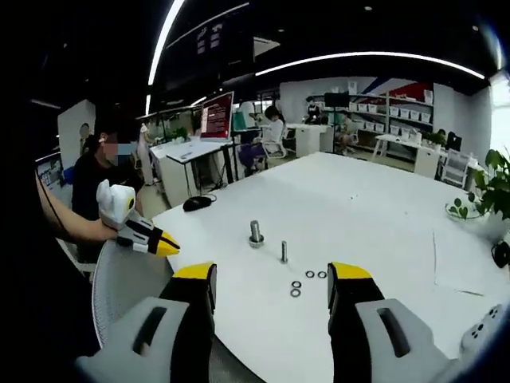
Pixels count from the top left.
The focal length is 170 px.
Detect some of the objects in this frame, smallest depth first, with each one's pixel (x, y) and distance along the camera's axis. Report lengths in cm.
1. black computer mouse: [194, 203]; 58.2 cm
2. computer monitor: [216, 121]; 80.6 cm
3. white storage bin: [352, 85]; 400.6 cm

